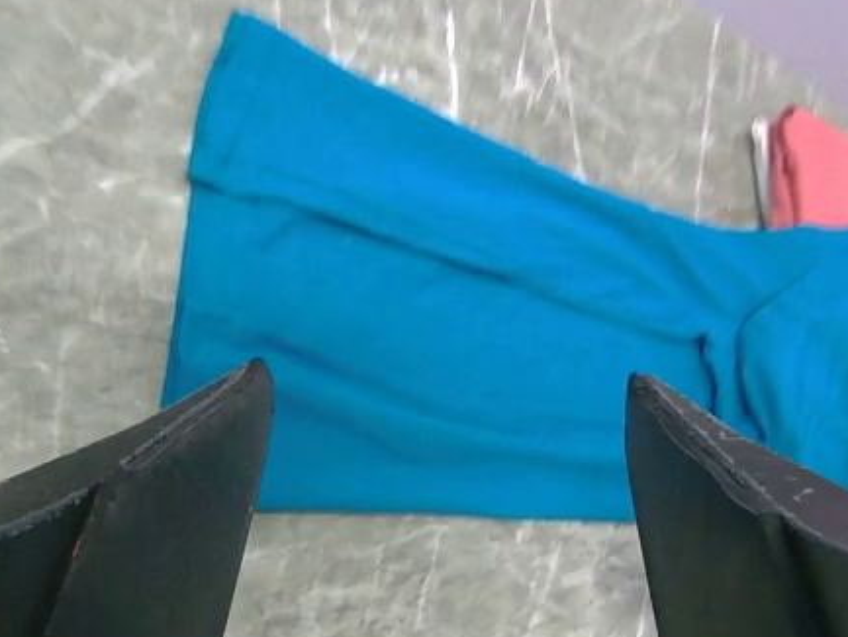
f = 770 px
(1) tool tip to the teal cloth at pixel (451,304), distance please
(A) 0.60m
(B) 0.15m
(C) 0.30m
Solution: C
